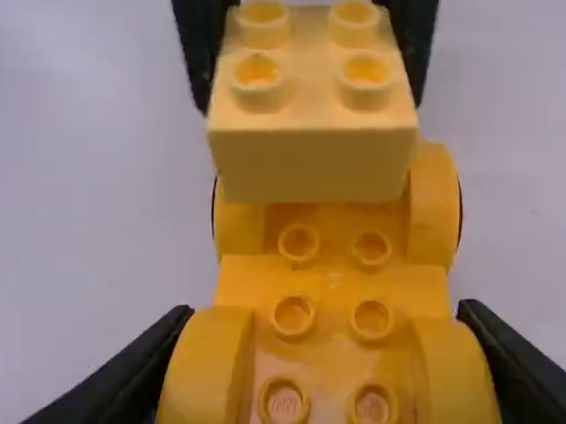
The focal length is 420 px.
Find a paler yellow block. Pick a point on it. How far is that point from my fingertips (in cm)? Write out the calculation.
Where the fingertips would meet: at (329, 326), depth: about 9.5 cm
Paler yellow block: at (312, 117), depth: about 6.3 cm
Ahead = object depth - fingertip depth = 6.3 - 9.5 = -3.2 cm
Right of the fingertips: about -0.3 cm
Down from the fingertips: about -4.3 cm
Total distance = sqrt(ahead^2 + right^2 + down^2) = sqrt((-3.2)^2 + (-0.3)^2 + (-4.3)^2) = 5.4 cm
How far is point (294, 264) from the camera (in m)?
0.090
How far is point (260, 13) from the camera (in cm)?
7.6
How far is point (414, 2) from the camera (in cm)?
7.3
